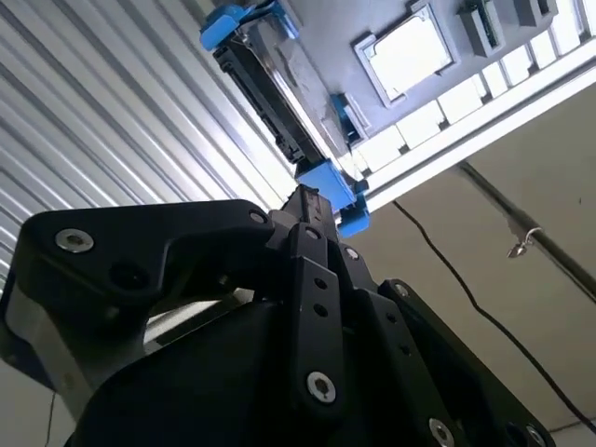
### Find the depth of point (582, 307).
about 150.2 centimeters

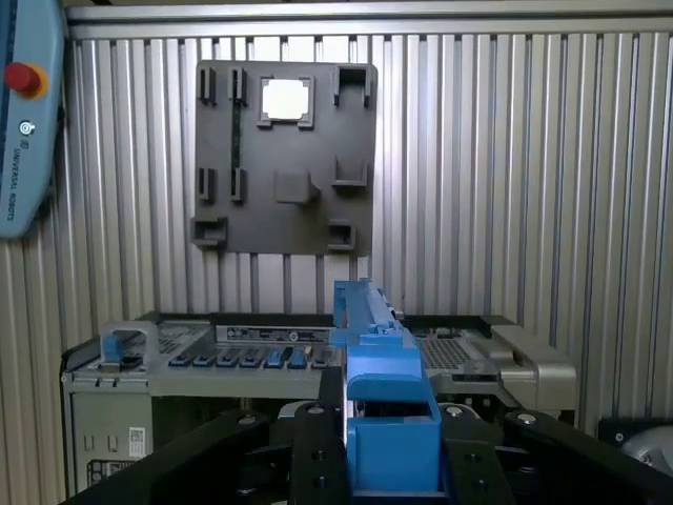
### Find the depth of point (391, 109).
about 47.7 centimeters

